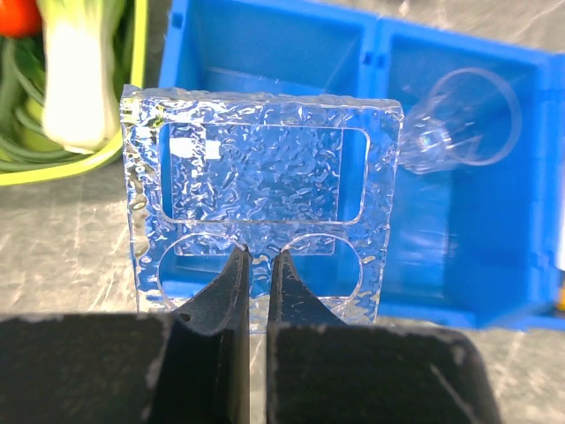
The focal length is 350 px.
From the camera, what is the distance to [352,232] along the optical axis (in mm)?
139

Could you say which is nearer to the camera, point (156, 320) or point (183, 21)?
point (156, 320)

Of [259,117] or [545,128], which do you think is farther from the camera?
[545,128]

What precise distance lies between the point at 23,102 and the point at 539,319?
525mm

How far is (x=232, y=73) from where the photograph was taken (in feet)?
1.162

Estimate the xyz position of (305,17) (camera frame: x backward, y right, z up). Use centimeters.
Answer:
(-25.8, 1.8, 14.8)

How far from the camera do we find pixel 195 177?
0.425 ft

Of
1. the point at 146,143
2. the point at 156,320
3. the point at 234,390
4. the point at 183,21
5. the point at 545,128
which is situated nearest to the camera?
the point at 156,320

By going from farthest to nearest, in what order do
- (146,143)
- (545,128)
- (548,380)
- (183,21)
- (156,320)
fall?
1. (548,380)
2. (545,128)
3. (183,21)
4. (146,143)
5. (156,320)

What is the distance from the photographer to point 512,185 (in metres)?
0.293

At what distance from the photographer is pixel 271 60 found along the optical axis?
0.323m

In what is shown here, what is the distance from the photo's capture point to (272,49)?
30.4 cm

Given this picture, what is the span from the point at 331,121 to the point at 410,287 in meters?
0.288

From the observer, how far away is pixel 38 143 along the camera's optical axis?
31.8cm

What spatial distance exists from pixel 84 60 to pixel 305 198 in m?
0.223

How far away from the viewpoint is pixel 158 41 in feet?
1.147

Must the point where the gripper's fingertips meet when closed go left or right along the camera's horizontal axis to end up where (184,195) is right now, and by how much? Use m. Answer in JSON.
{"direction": "left", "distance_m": 0.031}

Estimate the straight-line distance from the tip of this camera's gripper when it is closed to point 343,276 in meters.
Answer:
0.034

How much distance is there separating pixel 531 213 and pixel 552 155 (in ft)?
0.168

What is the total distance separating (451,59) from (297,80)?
14.3cm

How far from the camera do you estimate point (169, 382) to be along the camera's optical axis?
0.034 meters

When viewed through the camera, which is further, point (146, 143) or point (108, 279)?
point (108, 279)

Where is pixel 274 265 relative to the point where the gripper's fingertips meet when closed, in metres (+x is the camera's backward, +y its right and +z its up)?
(0.030, 0.003, 0.000)

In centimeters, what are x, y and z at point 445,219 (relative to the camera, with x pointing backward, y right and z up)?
(-37.4, 17.8, -0.6)

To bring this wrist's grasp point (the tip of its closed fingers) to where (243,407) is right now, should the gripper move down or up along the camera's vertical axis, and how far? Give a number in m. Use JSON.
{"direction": "down", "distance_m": 0.025}

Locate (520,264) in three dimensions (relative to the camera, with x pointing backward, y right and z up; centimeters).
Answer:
(-27.3, 19.1, -4.0)

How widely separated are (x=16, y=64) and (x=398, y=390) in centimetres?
39.0
